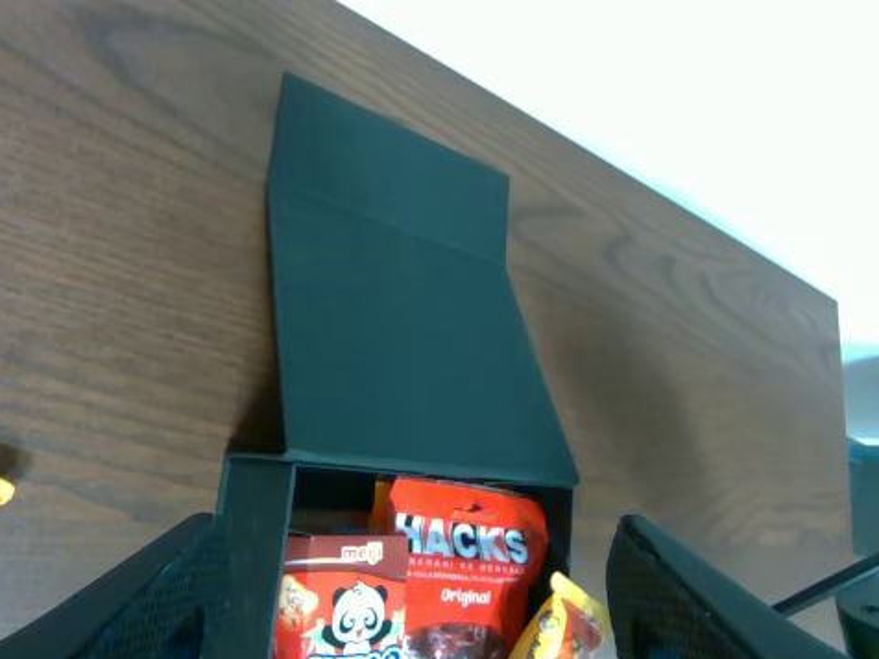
If I tell a helper to swap the red pack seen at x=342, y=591 with the yellow-and-orange packet seen at x=567, y=630, in which direction would they carry the red pack across the image, left or right?
Right

With a barrier placed midway between the red pack and the yellow-and-orange packet seen at x=567, y=630, which side of it in the image, right or left, would the arm reach to grab the yellow-and-orange packet seen at x=567, y=630?
Right

